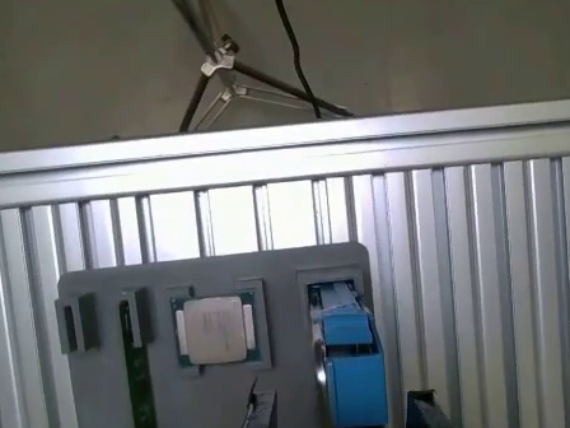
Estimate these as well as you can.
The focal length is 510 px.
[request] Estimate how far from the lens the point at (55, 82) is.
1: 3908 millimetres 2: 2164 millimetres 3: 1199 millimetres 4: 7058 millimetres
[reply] 3
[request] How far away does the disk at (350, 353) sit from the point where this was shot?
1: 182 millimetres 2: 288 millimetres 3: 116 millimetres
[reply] 1
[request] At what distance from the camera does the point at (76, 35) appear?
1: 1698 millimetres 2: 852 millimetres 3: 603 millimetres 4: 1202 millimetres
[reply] 4
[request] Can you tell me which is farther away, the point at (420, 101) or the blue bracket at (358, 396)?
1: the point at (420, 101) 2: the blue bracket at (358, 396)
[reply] 1
